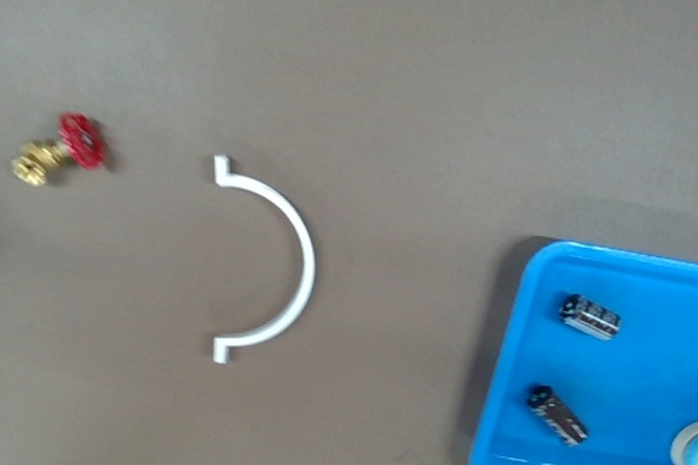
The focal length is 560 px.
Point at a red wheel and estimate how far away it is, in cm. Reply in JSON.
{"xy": [79, 134], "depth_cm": 48.3}
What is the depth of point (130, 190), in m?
0.532
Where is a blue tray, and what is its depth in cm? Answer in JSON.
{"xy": [636, 386], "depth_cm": 56.9}
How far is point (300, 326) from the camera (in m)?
0.562
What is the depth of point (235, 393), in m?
0.582
